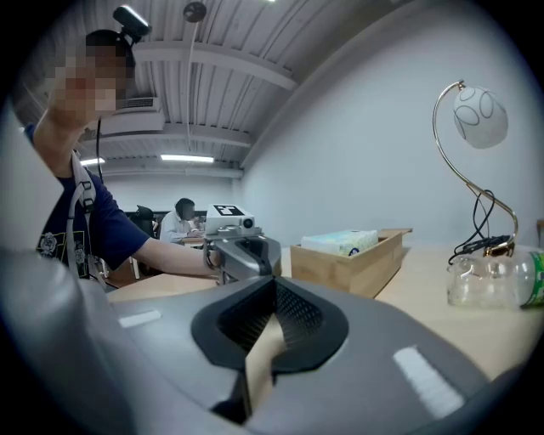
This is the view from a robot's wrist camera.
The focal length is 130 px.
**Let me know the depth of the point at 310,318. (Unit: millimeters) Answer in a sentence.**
The z-distance from the camera to the point at 310,318 is 61 millimeters.

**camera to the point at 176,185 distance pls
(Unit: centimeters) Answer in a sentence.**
In this image, the depth of the point at 176,185 is roughly 348.8 centimeters.

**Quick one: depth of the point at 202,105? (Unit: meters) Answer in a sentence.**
The distance from the camera to the point at 202,105 is 1.834 meters.

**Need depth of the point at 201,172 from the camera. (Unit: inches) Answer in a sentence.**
In camera coordinates, the point at 201,172 has a depth of 138.2 inches.

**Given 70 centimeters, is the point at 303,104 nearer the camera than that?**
No

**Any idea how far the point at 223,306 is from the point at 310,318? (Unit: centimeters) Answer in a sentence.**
The estimated distance from the point at 310,318 to the point at 223,306 is 5.0 centimeters.

